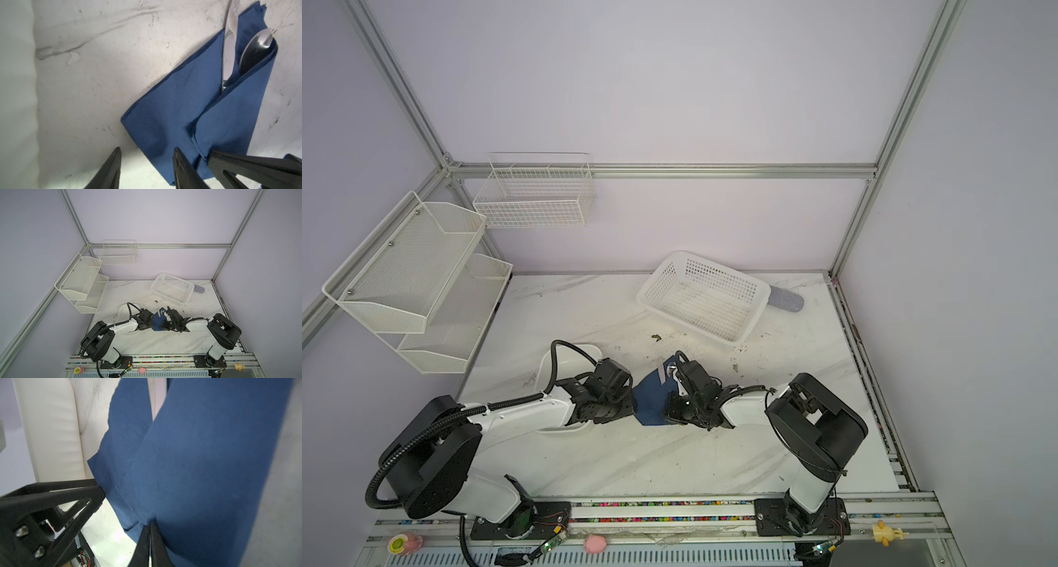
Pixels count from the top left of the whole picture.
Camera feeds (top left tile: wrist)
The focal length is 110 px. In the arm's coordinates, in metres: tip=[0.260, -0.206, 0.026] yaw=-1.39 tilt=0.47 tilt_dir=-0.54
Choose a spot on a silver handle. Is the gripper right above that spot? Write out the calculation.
Silver handle: at (230, 40)
Where the gripper would land: (145, 150)
Gap right in the picture ≈ 0.099 m
Gap up in the picture ≈ 0.101 m
Picture right, in the arm's axes = (cos(yaw), sin(yaw)) = (cos(-1.39), sin(-1.39)) = (0.180, -0.984)
Picture up, in the arm's axes = (-sin(yaw), cos(yaw)) = (0.984, 0.180)
Move = gap right × picture right + gap up × picture up = 0.099 × (0.180, -0.984) + 0.101 × (0.984, 0.180) = (0.117, -0.079) m
New position = tip + move = (0.260, -0.206) + (0.117, -0.079) = (0.377, -0.285) m
Distance to move = √(0.117² + (-0.079)²) = 0.141 m
Lined up (within 0.02 m)? 0.141 ≥ 0.02, so no
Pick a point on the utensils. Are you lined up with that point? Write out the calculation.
Utensils: at (256, 48)
Where the gripper would land: (145, 150)
Gap right in the picture ≈ 0.132 m
Gap up in the picture ≈ 0.095 m
Picture right, in the arm's axes = (cos(yaw), sin(yaw)) = (cos(-1.39), sin(-1.39)) = (0.180, -0.984)
Picture up, in the arm's axes = (-sin(yaw), cos(yaw)) = (0.984, 0.180)
Move = gap right × picture right + gap up × picture up = 0.132 × (0.180, -0.984) + 0.095 × (0.984, 0.180) = (0.117, -0.113) m
New position = tip + move = (0.260, -0.206) + (0.117, -0.113) = (0.377, -0.319) m
Distance to move = √(0.117² + (-0.113)²) = 0.163 m
Lined up (within 0.02 m)? 0.163 ≥ 0.02, so no
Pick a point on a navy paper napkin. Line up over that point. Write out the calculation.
Navy paper napkin: at (171, 114)
Where the gripper would land: (145, 150)
Gap right in the picture ≈ 0.027 m
Gap up in the picture ≈ 0.030 m
Picture right, in the arm's axes = (cos(yaw), sin(yaw)) = (cos(-1.39), sin(-1.39)) = (0.180, -0.984)
Picture up, in the arm's axes = (-sin(yaw), cos(yaw)) = (0.984, 0.180)
Move = gap right × picture right + gap up × picture up = 0.027 × (0.180, -0.984) + 0.030 × (0.984, 0.180) = (0.034, -0.021) m
New position = tip + move = (0.260, -0.206) + (0.034, -0.021) = (0.294, -0.227) m
Distance to move = √(0.034² + (-0.021)²) = 0.040 m
Already lined up (within 0.02 m)? 0.040 ≥ 0.02, so no
